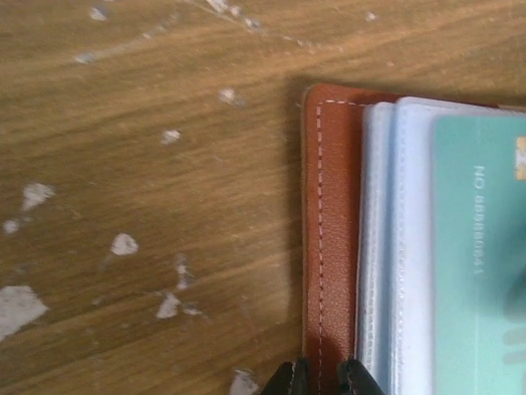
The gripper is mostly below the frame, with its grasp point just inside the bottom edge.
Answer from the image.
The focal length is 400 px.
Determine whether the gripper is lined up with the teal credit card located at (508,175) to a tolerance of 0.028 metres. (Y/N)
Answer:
N
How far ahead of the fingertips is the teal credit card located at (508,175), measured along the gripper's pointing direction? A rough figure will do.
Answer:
~1 inch
